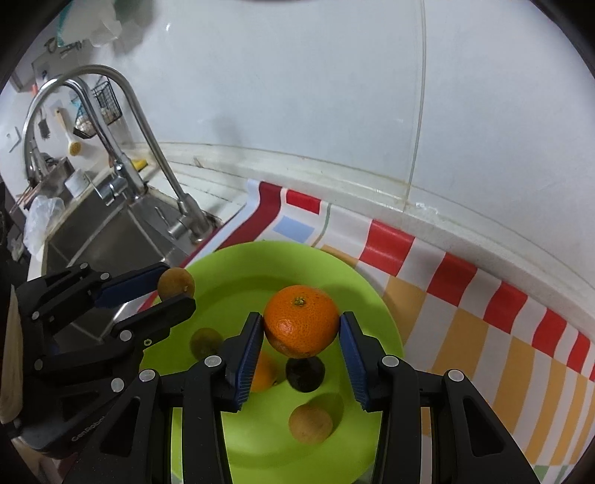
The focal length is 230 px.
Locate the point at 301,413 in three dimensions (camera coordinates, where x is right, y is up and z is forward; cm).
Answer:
(0.0, -9.3, 11.3)

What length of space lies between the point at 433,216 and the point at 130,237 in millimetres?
437

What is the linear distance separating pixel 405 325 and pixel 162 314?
0.558 ft

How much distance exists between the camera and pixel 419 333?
0.514 feet

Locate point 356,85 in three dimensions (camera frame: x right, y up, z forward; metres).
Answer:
(0.041, 0.125, 0.130)

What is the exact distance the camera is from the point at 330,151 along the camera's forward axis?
19.4 centimetres

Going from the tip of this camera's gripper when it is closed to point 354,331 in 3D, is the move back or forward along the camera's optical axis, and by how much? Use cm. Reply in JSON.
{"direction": "back", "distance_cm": 3.1}

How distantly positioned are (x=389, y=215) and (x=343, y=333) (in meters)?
0.125

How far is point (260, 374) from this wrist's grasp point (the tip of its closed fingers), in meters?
0.046

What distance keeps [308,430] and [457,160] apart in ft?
0.671

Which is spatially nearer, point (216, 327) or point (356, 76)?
point (356, 76)

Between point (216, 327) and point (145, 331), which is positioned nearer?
point (145, 331)

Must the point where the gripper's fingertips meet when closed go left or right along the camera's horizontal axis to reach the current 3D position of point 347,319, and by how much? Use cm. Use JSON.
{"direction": "right", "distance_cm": 2.2}

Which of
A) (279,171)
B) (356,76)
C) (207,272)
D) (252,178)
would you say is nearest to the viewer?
(356,76)

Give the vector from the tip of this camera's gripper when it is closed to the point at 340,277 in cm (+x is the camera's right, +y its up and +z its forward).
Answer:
(2.9, 2.0, 4.6)

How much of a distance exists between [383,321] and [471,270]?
0.320 feet

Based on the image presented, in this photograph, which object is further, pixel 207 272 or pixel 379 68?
pixel 207 272

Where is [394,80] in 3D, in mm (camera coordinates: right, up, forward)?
(63, 119, 112)

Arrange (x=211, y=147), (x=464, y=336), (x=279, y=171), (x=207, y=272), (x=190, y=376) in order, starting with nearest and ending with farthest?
(x=190, y=376)
(x=464, y=336)
(x=207, y=272)
(x=279, y=171)
(x=211, y=147)

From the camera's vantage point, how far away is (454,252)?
16.6cm

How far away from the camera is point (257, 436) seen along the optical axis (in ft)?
0.398

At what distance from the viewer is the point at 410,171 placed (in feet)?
0.529

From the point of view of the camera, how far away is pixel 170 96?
0.246 m

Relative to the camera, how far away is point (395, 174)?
17.2 centimetres

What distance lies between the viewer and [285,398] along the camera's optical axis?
13.8 centimetres

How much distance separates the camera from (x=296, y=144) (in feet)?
0.690

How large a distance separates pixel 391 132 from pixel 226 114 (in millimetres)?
193
